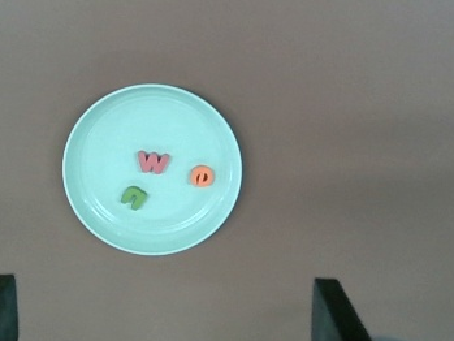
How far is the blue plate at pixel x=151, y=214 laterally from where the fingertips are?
left: 4.5cm
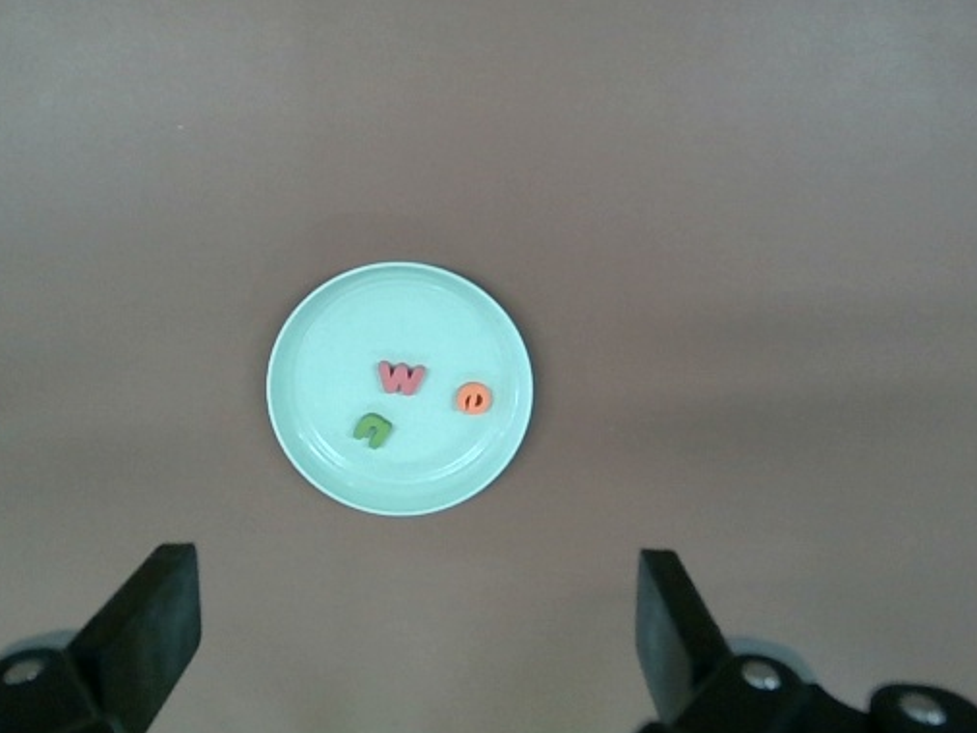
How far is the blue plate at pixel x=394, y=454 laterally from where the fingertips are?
left: 4.8cm
